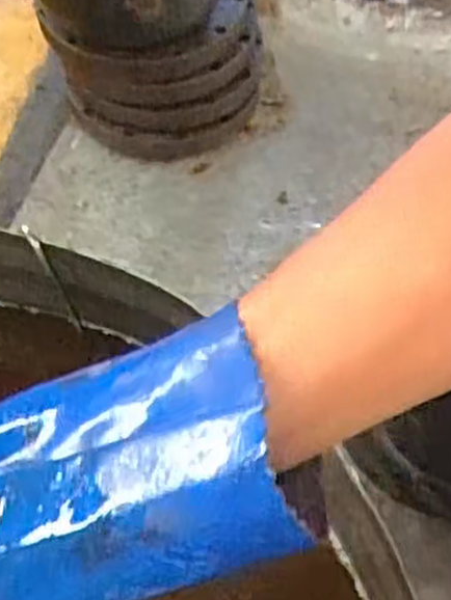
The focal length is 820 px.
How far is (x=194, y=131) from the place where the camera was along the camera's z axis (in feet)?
3.555

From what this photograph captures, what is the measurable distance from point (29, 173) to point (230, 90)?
282 millimetres

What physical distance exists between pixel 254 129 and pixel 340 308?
2.989 ft

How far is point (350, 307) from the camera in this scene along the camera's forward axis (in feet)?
0.865

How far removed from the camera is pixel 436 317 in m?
0.267

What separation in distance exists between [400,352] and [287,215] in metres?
0.796

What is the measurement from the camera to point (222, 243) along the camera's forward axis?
1026 mm

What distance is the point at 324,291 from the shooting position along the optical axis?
0.871ft

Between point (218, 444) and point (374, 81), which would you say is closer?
point (218, 444)

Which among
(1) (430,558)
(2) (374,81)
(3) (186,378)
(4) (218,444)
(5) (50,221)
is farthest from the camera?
(2) (374,81)

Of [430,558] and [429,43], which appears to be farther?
[429,43]

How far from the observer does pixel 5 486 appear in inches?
10.00

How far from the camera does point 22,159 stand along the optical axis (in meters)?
1.079

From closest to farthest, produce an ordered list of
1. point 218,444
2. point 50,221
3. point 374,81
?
point 218,444, point 50,221, point 374,81

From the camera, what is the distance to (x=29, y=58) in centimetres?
122.4

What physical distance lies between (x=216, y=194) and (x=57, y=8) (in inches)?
11.94

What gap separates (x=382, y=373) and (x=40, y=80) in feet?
3.271

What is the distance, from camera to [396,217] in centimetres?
26.9

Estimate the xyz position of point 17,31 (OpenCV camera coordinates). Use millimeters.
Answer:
(-332, -428, 1295)

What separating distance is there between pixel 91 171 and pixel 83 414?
850 mm

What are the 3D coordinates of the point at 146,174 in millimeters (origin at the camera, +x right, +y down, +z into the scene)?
(-106, -168, 1096)

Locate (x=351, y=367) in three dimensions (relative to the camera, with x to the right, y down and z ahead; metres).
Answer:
(0.041, 0.022, 0.268)

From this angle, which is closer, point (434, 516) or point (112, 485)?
point (112, 485)
